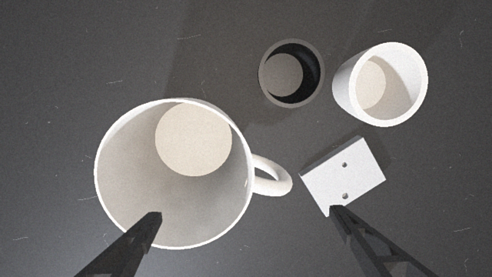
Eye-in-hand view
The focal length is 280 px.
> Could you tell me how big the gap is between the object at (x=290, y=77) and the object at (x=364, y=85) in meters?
0.017
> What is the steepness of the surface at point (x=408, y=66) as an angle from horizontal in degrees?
85
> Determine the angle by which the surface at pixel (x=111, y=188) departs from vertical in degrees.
1
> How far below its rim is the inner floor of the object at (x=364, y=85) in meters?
0.039
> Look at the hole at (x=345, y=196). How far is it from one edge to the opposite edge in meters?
0.007
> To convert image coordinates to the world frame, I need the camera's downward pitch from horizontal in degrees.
77
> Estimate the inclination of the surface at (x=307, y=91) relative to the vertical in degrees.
7
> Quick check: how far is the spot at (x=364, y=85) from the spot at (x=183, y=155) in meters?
0.174
